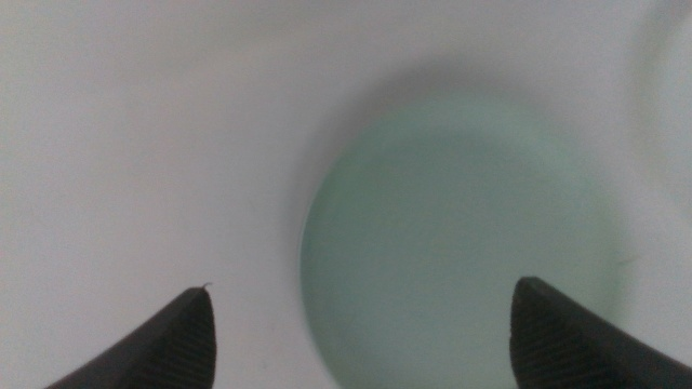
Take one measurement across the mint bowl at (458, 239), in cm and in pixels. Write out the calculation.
Physical size ≈ 19.5 cm
Edge pixels: (303, 240), (619, 240)
Size in pixels = 619 - 303 = 316 px
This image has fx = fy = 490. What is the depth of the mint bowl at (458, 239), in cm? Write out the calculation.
Distance = focal length · physical size / size in pixels = 490 · 19.5 / 316 = 30.2 cm
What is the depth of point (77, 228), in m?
0.262
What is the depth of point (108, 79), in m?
0.276
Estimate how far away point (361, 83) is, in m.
0.296
